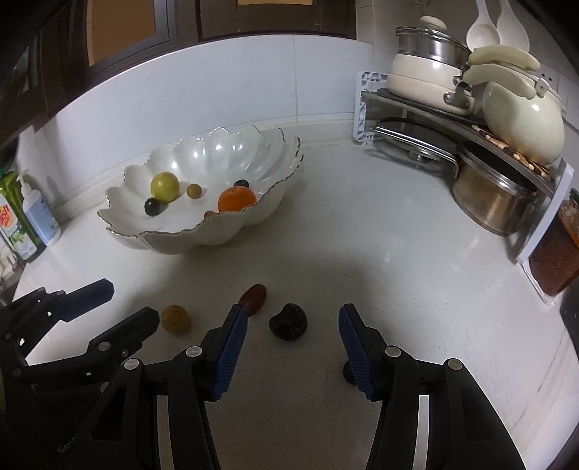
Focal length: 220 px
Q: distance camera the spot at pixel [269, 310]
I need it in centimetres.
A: The spot at pixel [269, 310] lies at roughly 18.7 cm from the camera.
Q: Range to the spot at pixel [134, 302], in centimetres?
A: The range from the camera to the spot at pixel [134, 302] is 19.1 cm.
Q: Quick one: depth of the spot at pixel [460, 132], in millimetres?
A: The spot at pixel [460, 132] appears at a camera distance of 210 mm.
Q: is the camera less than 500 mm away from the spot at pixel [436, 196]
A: yes
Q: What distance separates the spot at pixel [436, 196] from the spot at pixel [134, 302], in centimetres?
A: Taking depth into account, the spot at pixel [436, 196] and the spot at pixel [134, 302] are 44.7 cm apart.
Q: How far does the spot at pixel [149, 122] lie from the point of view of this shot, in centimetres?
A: The spot at pixel [149, 122] lies at roughly 30.8 cm from the camera.
